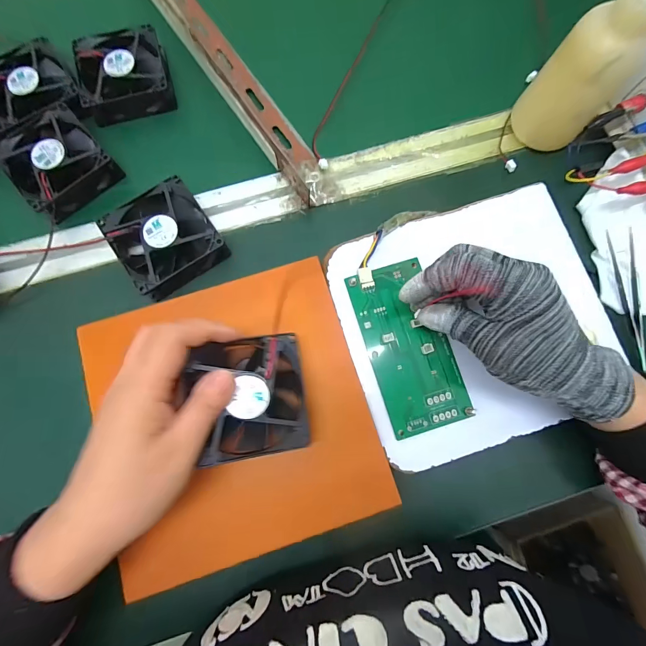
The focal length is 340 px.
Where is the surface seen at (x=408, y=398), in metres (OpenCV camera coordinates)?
(0.067, 0.059, 0.267)

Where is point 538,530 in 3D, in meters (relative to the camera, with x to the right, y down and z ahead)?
(0.431, 0.416, 0.683)

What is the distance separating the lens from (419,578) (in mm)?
204

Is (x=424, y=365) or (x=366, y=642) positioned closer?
(x=366, y=642)

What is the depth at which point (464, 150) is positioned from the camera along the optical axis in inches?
13.07

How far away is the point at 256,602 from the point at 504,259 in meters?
0.269

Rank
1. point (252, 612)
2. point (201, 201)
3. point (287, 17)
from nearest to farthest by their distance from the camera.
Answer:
point (252, 612) < point (201, 201) < point (287, 17)

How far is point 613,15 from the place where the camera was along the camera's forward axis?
0.238 meters

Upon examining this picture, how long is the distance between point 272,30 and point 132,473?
0.572m

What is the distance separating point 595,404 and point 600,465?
0.082 m

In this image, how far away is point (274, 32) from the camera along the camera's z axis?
479 mm

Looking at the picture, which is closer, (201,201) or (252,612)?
(252,612)

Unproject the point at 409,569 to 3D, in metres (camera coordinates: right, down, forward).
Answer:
(0.054, 0.154, 0.213)

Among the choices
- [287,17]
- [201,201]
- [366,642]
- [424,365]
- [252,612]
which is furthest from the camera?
[287,17]

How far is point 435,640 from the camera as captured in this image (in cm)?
17.0

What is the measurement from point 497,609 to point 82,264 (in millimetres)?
412

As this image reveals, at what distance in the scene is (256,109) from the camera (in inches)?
13.17

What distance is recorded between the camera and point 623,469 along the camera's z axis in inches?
9.57

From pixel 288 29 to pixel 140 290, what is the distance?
0.451 metres

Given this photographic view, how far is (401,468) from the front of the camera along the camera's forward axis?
25.9 cm

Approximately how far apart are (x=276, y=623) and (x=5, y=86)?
49.1cm

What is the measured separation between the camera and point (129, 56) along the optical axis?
12.70 inches
